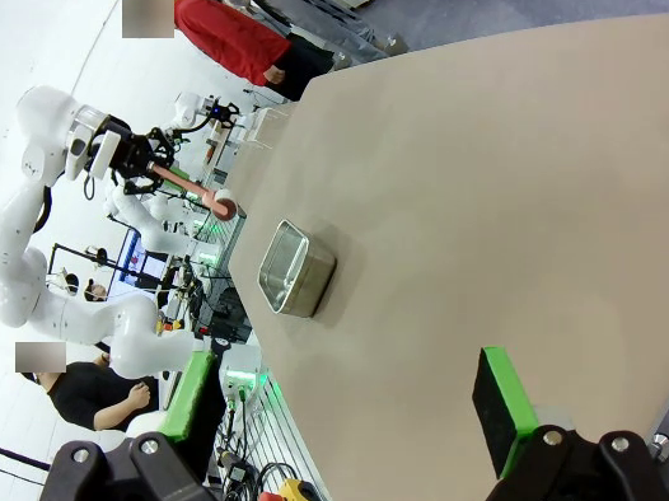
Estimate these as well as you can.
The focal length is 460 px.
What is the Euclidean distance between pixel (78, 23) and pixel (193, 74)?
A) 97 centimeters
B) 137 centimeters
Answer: B
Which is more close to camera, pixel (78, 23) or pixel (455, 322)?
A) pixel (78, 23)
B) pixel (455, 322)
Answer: B
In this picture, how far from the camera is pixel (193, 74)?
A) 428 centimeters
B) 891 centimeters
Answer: A
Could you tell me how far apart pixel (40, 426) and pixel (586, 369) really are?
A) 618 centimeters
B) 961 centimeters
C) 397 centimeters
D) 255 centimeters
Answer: C
